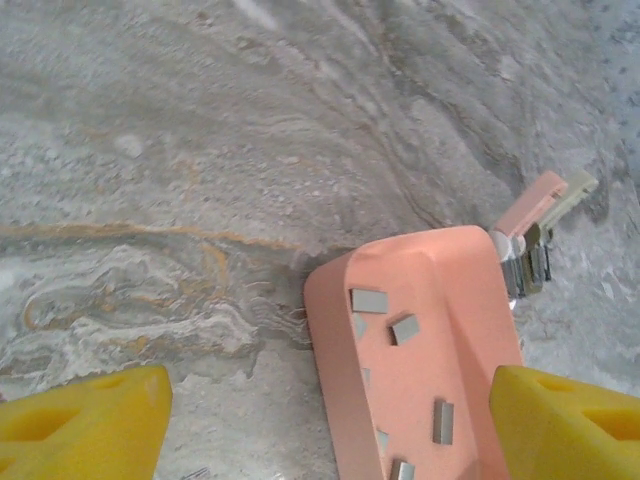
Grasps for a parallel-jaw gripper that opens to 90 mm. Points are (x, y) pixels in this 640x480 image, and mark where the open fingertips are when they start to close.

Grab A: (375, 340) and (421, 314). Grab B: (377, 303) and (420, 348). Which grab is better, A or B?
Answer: A

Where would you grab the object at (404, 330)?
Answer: [[378, 360], [420, 303]]

